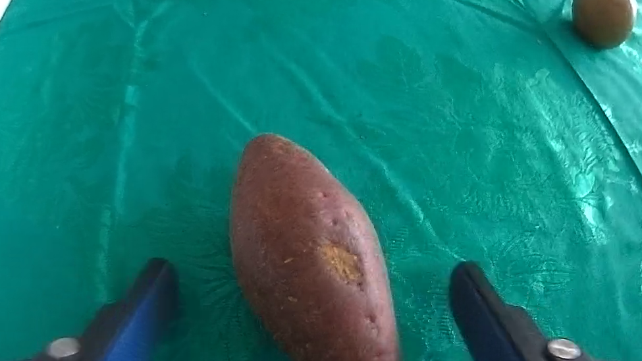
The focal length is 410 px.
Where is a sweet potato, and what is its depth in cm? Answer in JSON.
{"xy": [313, 280], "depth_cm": 8.9}
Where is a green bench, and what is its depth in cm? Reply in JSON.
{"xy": [382, 62], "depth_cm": 18.9}
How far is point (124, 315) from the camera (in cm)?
8.4
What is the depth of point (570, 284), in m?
0.125
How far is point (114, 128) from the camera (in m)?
0.157
